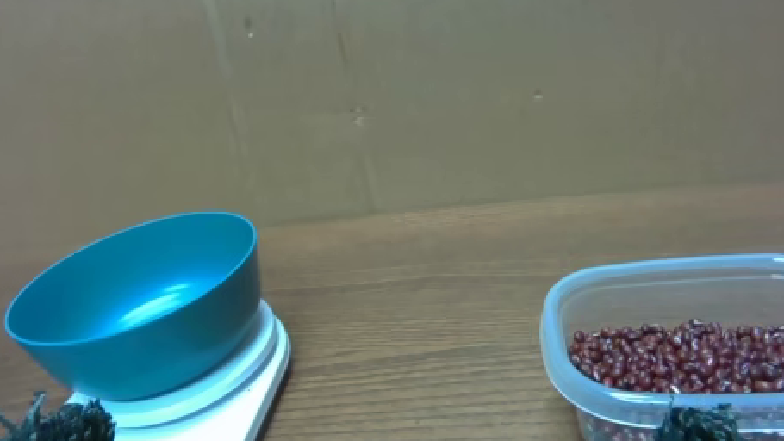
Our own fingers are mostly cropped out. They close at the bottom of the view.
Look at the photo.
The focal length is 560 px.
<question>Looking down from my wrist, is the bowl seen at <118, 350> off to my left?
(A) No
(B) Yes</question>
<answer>B</answer>
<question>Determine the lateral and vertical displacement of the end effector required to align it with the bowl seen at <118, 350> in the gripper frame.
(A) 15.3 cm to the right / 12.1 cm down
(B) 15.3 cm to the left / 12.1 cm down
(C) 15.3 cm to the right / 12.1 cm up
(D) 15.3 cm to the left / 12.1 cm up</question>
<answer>B</answer>
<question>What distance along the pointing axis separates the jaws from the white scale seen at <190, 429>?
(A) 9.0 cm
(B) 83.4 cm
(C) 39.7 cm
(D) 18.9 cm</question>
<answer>D</answer>
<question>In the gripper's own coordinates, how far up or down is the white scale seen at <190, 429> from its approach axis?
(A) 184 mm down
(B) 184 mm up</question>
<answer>A</answer>
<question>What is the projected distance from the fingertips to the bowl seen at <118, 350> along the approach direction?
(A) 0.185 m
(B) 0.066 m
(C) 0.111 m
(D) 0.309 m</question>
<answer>A</answer>
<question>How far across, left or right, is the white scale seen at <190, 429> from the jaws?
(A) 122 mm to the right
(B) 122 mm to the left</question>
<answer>B</answer>
